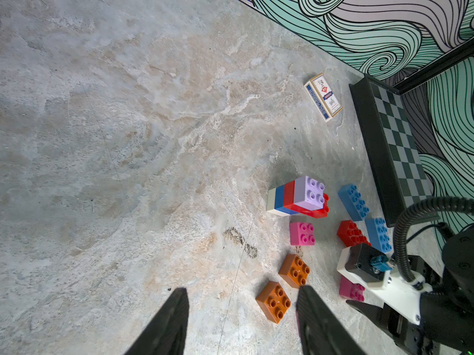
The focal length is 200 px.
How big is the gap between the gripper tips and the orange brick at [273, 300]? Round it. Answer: 0.18 meters.
